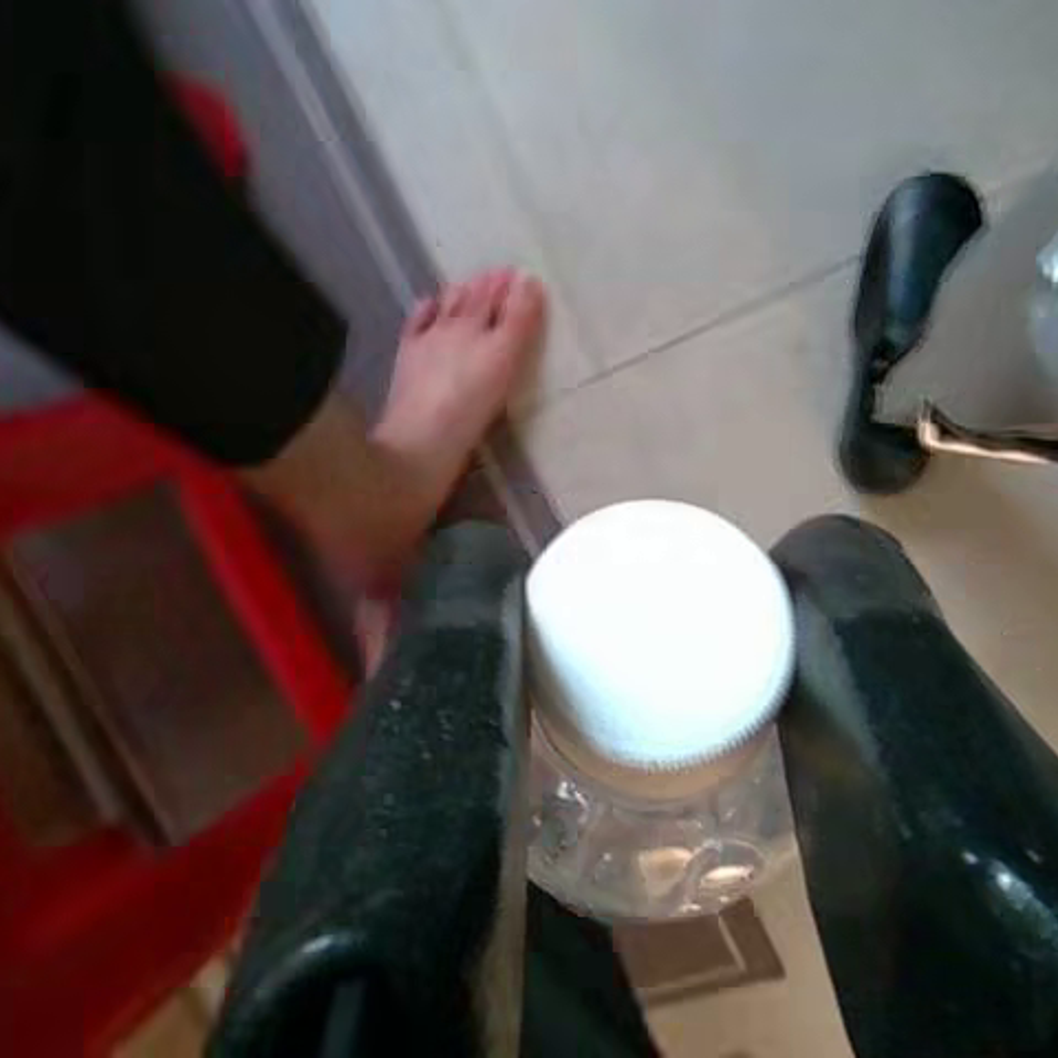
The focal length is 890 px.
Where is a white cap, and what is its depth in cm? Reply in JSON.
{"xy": [657, 607], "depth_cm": 8.5}
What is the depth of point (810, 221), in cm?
60.9
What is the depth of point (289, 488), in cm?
51.1
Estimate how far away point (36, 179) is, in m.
0.290
